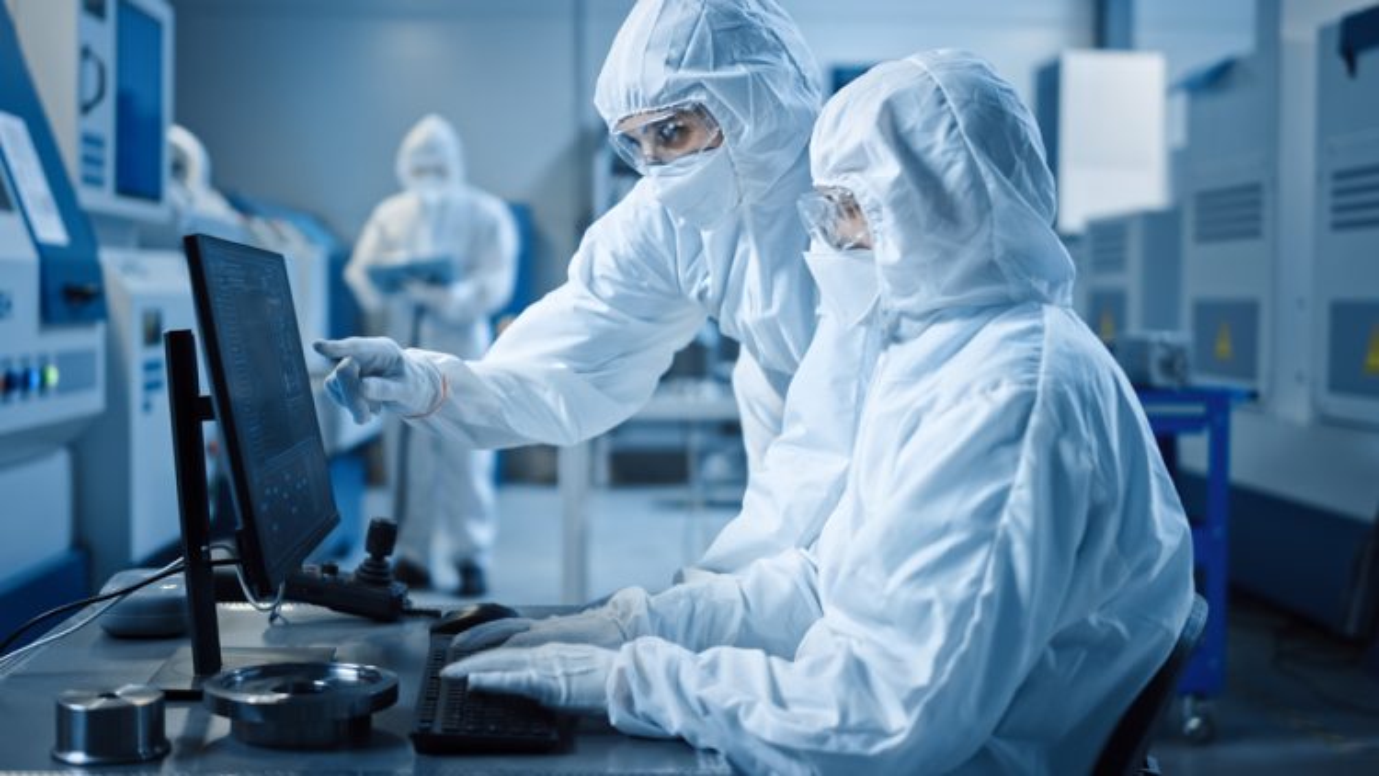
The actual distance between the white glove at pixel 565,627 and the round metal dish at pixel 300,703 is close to 0.32 meters.
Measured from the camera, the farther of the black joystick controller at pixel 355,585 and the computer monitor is the black joystick controller.
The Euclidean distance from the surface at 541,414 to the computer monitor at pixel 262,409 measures 0.73 meters.
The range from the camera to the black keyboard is 1.82 meters.
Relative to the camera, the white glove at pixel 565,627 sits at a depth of 1.99 meters.
